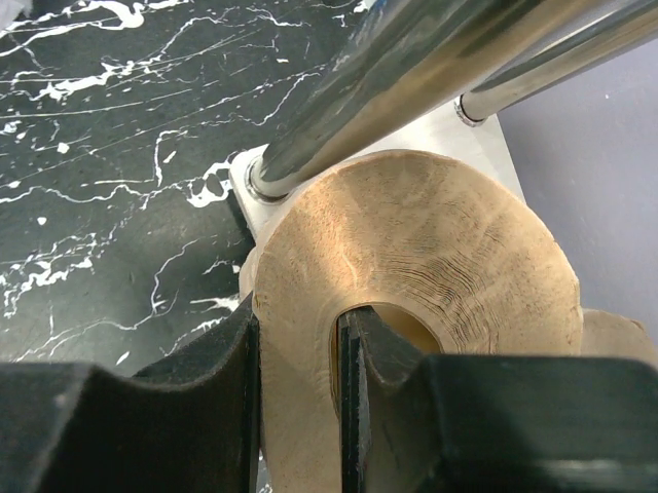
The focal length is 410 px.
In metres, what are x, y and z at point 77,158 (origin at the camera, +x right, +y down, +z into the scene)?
(-0.165, -0.060, 0.262)

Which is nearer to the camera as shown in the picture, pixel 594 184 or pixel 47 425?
pixel 47 425

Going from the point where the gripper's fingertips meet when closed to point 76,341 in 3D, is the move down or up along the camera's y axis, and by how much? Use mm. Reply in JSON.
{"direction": "down", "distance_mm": 43}

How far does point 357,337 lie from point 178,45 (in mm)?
269

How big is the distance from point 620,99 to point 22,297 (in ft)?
1.282

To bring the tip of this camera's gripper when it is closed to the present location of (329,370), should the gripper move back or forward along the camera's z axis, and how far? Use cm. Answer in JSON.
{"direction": "back", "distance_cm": 2.5}

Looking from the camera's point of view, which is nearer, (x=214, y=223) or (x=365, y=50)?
(x=365, y=50)

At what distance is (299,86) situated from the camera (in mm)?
314

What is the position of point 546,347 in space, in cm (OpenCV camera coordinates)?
(7.2, 3.2, 13.4)

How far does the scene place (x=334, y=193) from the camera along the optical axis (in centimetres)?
12.6

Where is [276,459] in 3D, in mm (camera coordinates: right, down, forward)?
(-16, 61, 117)

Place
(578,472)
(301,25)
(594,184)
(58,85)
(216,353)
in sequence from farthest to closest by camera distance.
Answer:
1. (301,25)
2. (594,184)
3. (58,85)
4. (216,353)
5. (578,472)

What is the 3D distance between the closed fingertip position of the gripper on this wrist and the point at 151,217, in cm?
17.6

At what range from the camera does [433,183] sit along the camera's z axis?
13.1 centimetres

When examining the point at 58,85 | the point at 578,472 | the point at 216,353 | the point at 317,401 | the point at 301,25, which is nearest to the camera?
the point at 578,472

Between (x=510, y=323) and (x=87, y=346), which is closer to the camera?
(x=510, y=323)

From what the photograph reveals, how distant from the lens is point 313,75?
319 millimetres

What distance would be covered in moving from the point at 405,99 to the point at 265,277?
6.2cm

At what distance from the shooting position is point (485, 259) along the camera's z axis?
0.452 feet

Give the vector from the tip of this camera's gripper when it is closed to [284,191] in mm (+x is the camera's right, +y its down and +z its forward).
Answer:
(-17, -49, 70)

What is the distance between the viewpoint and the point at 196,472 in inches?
2.63

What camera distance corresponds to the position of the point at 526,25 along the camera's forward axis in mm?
60

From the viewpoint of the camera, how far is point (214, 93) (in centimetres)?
29.2

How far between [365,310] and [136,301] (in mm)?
212

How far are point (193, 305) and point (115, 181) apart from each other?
0.325 ft

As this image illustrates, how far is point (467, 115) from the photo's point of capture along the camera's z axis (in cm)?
28.9
